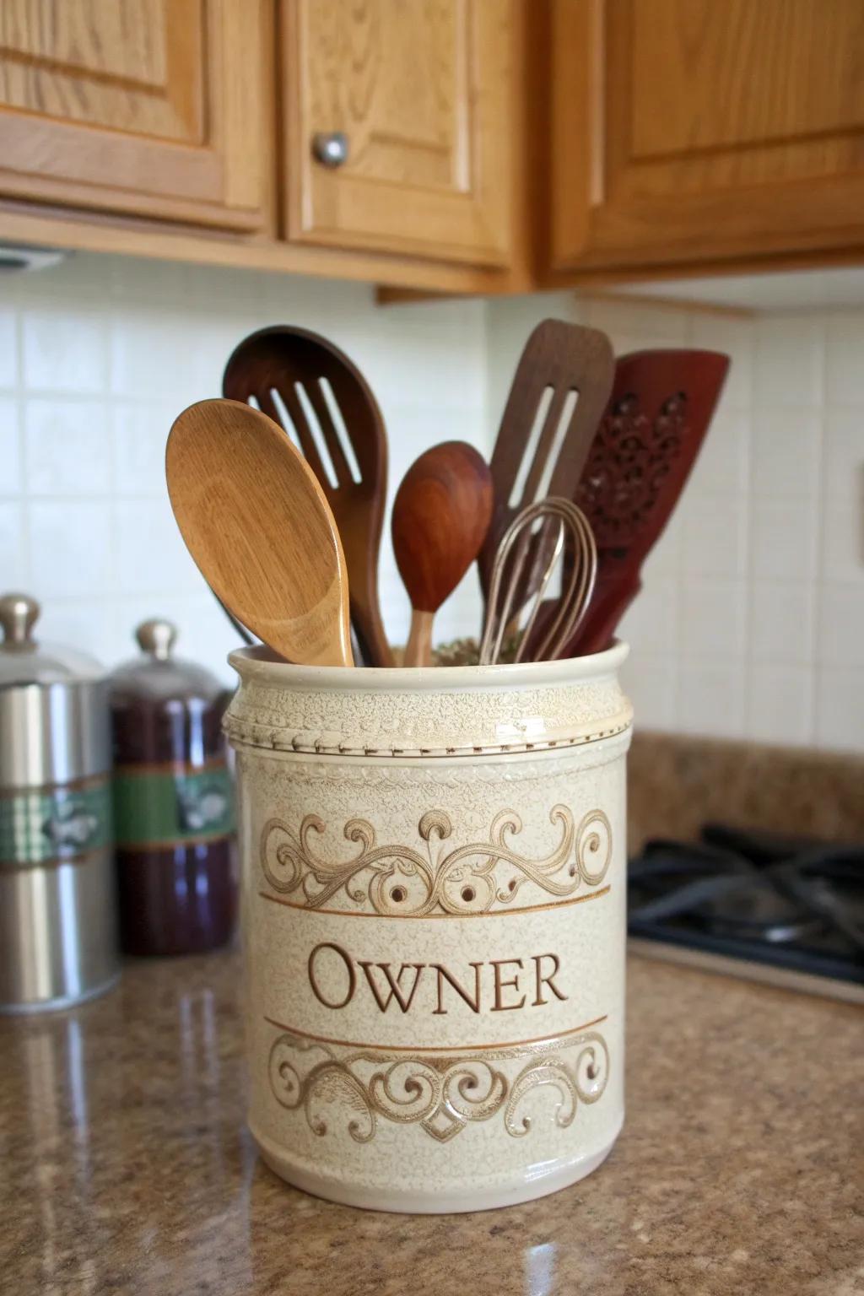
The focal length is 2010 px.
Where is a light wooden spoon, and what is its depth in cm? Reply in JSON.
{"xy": [259, 530], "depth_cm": 67.6}
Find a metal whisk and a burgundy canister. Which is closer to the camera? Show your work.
Metal whisk: at (515, 572), depth ≈ 72.4 cm
Burgundy canister: at (171, 801), depth ≈ 97.0 cm
Depths: 72.4 < 97.0
Closer to the camera: metal whisk
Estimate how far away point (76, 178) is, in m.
0.83
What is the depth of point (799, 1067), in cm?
83.1
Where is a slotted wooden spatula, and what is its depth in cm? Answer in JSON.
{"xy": [328, 450], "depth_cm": 76.6}
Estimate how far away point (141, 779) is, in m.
0.97
